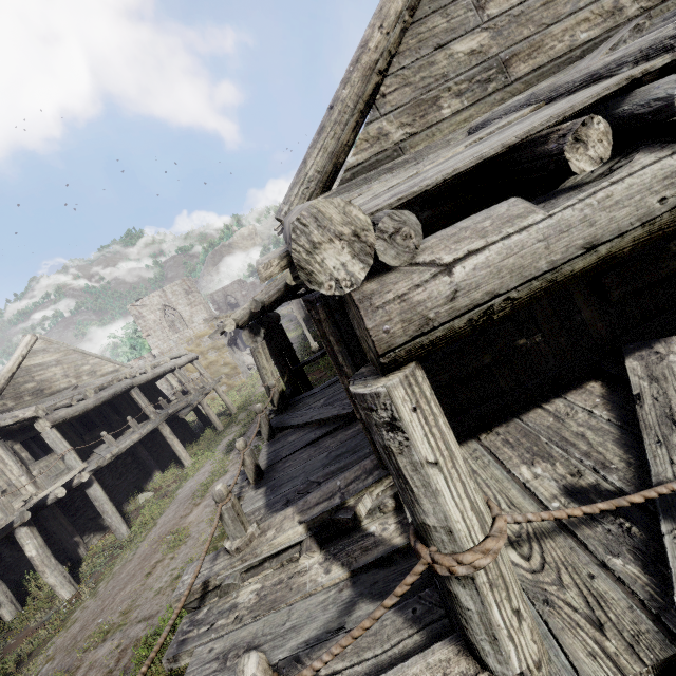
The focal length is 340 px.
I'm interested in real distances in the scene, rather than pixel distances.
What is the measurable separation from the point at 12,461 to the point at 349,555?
1454 cm

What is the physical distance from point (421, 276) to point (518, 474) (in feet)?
7.94

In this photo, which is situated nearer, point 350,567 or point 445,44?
point 350,567

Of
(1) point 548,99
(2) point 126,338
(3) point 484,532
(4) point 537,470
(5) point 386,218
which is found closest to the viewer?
(5) point 386,218

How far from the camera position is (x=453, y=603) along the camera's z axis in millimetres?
1832

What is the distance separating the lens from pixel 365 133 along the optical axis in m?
3.97

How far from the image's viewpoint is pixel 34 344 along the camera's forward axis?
50.8 ft

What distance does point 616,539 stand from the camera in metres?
2.22

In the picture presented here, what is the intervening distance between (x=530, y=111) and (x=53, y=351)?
2045 cm

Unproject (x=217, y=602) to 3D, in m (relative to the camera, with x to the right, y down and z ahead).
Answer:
(-1.31, 2.86, 3.65)

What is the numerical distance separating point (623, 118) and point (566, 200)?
60 centimetres

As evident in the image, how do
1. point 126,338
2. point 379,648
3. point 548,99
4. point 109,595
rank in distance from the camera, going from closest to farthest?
point 379,648 → point 548,99 → point 109,595 → point 126,338

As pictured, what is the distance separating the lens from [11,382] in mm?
13828

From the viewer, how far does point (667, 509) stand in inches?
84.7

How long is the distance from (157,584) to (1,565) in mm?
9865

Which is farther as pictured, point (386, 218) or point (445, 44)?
point (445, 44)

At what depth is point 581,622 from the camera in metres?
1.93

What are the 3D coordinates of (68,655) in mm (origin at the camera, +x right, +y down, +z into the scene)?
(-5436, 6394, 6809)

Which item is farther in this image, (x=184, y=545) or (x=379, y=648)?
(x=184, y=545)

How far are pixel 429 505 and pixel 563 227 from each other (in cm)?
153

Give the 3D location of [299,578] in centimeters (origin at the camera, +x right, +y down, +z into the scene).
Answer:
(-38, 240, 337)

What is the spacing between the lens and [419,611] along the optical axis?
2428 mm

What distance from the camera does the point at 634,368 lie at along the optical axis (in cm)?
331
